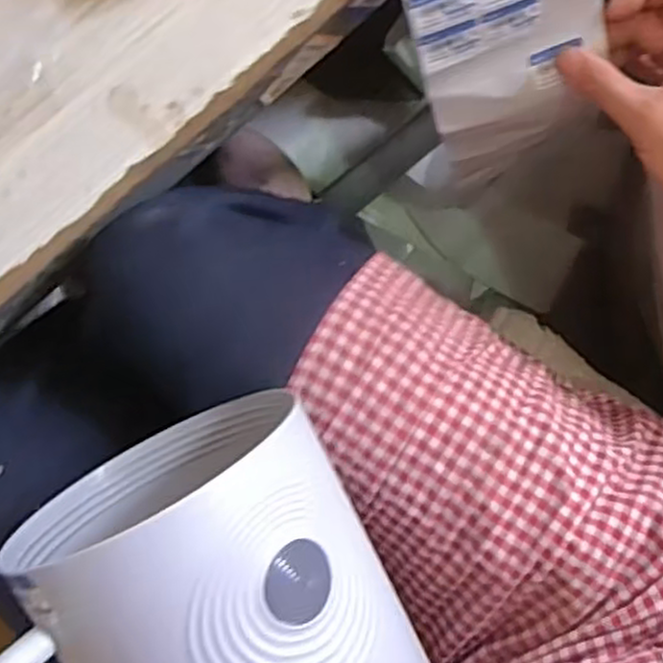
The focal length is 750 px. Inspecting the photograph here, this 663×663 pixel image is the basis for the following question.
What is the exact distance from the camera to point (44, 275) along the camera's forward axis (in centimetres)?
43.1

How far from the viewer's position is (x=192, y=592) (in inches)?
11.39

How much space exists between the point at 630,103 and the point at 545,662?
0.979 feet

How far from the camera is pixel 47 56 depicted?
1.319 feet

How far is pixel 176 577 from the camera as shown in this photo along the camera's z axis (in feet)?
0.947

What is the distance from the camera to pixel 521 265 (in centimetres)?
95.7

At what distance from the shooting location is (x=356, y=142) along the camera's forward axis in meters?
1.021

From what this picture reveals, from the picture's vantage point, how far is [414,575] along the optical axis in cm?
41.8

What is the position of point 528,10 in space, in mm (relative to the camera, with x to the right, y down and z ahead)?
(107, -173, 387)

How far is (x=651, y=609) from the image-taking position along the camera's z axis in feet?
1.217

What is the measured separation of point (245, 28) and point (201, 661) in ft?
0.937

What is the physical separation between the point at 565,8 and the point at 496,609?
32.7 cm

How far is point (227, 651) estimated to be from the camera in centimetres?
29.2

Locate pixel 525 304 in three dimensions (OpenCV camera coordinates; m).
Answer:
(0.261, -0.036, 0.968)

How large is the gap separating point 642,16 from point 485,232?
0.547 meters

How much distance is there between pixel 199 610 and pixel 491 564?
0.539 ft

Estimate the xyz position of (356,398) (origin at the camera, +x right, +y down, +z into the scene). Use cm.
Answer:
(1.5, 3.4, 38.7)

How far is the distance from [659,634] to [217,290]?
11.51 inches
